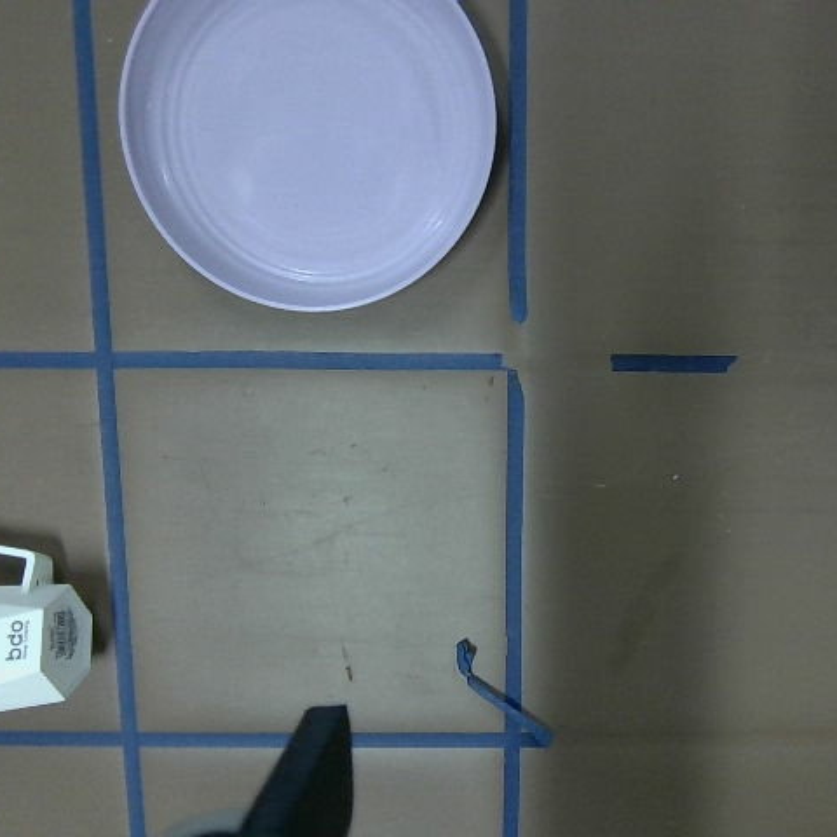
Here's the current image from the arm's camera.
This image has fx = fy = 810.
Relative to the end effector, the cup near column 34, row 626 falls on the left.
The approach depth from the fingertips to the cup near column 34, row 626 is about 0.265 metres.
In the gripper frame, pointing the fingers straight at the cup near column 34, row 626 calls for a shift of 0.288 metres left and 0.084 metres down.
